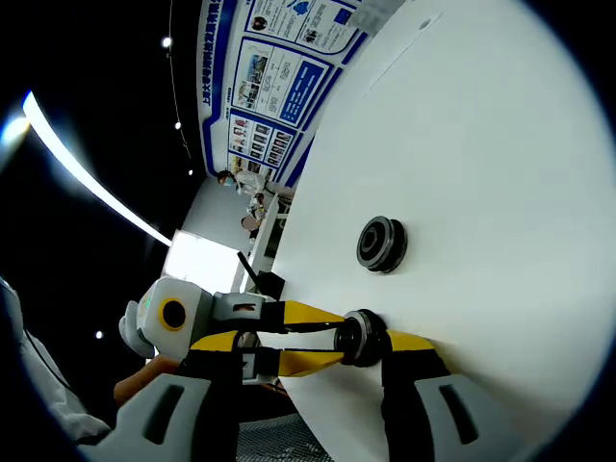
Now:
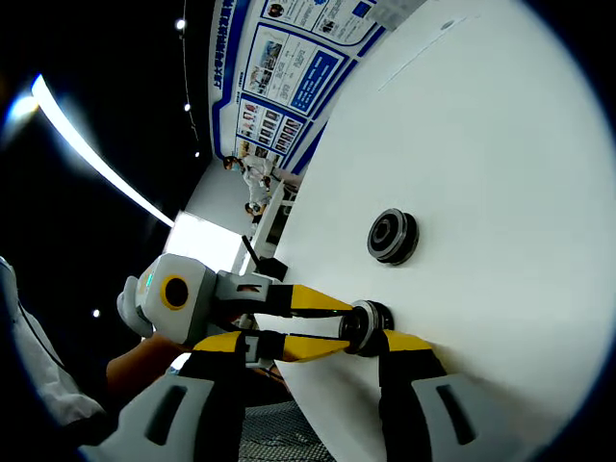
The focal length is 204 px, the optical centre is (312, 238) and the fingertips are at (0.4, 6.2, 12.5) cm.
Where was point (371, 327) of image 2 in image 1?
[364, 337]
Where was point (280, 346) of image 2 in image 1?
[276, 361]
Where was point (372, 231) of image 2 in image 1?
[360, 241]
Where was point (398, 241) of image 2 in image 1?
[386, 248]
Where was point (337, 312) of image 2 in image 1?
[330, 324]
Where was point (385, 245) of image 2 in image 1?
[373, 254]
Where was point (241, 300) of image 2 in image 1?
[237, 320]
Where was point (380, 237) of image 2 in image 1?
[368, 246]
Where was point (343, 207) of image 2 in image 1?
[333, 218]
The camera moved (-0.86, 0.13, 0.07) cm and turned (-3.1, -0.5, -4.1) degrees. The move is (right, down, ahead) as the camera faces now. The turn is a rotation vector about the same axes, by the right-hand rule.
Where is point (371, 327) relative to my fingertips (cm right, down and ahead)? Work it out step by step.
Same point in image 1: (364, 337)
Lens distortion: too large to triangulate
Depth by eye ≈ 12.0 cm
Right of the camera ≈ 3.9 cm
Down from the camera ≈ 5.8 cm
Offset = (right, down, depth) − fingertips = (3.9, 5.8, 12.0) − (0.4, 6.2, 12.5) = (3.5, -0.4, -0.5) cm
Between the fingers? maybe
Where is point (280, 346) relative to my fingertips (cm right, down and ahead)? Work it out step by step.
Same point in image 1: (276, 361)
Lens distortion: too large to triangulate
Depth by eye ≈ 13.4 cm
Right of the camera ≈ -2.3 cm
Down from the camera ≈ 7.9 cm
Offset = (right, down, depth) − fingertips = (-2.3, 7.9, 13.4) − (0.4, 6.2, 12.5) = (-2.7, 1.7, 0.9) cm
Between the fingers? maybe
